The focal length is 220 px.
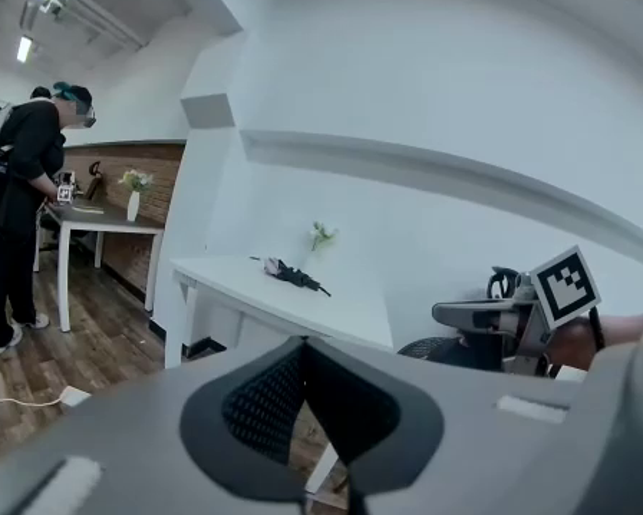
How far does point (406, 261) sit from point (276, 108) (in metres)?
1.10

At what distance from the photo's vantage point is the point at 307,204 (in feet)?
3.87

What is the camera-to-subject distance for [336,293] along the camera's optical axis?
3.028ft

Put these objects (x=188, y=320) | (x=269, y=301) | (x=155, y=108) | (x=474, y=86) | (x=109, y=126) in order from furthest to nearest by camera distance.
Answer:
1. (x=109, y=126)
2. (x=155, y=108)
3. (x=188, y=320)
4. (x=474, y=86)
5. (x=269, y=301)

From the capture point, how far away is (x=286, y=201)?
1.21 metres

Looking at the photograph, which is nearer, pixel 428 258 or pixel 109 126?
pixel 428 258

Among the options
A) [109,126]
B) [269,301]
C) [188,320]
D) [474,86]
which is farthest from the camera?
[109,126]

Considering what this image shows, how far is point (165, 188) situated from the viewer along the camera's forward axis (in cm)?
148.9

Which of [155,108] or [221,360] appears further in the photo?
[155,108]

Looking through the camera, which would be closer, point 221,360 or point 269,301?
point 221,360

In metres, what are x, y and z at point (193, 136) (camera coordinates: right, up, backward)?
(-0.851, 0.792, -1.153)

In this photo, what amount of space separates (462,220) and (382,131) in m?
0.60

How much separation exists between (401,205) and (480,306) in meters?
0.94

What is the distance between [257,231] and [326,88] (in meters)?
0.92

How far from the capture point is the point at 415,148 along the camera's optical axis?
2.977ft

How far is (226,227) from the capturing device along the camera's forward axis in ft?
4.10

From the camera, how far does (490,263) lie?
973mm

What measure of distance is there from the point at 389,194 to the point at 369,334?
2.493 ft

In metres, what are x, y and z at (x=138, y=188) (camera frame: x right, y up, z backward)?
(-1.279, 0.455, -1.161)

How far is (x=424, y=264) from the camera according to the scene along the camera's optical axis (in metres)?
1.05

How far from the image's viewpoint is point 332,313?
0.68m

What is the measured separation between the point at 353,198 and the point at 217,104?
3.153 feet

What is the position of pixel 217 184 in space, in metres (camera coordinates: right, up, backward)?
(-0.594, 0.413, -1.103)
